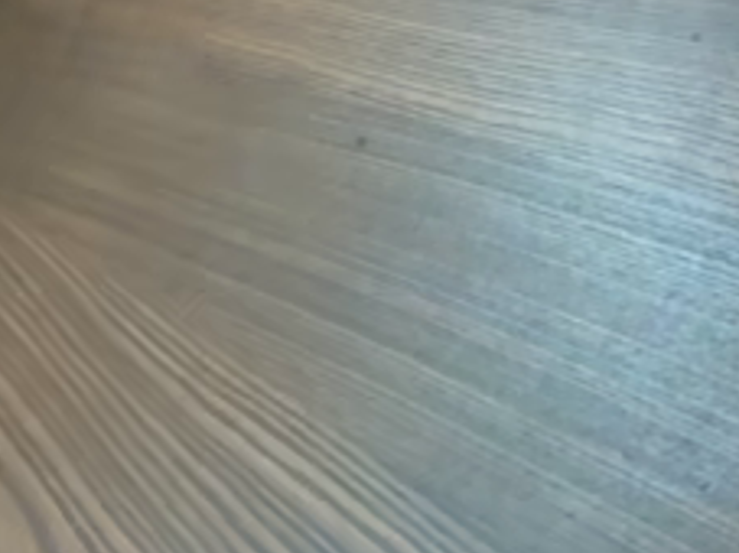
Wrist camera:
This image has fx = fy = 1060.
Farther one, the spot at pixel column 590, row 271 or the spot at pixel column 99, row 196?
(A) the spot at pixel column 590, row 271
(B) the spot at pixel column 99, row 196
B
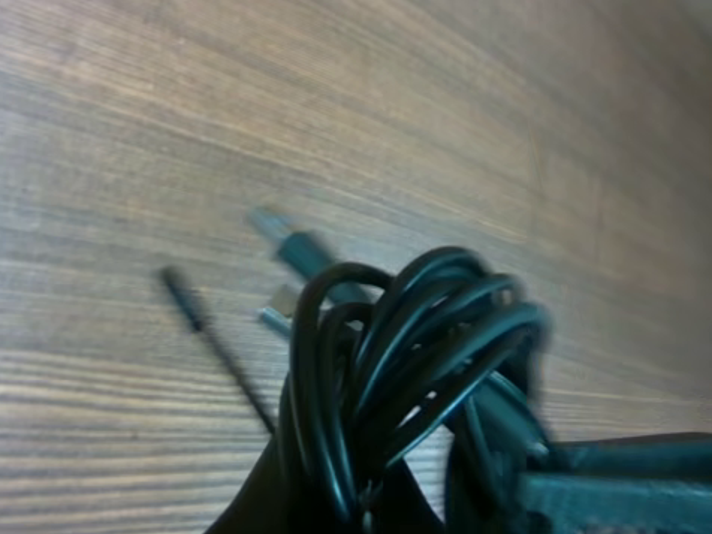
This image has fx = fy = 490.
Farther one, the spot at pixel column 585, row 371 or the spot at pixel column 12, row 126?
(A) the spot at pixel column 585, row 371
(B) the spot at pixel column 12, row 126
A
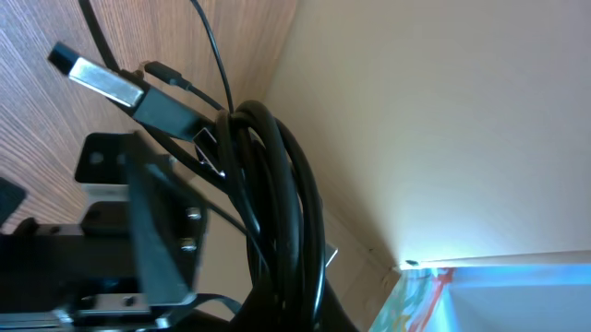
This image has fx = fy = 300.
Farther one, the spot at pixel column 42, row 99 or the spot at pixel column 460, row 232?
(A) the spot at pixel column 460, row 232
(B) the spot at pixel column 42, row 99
A
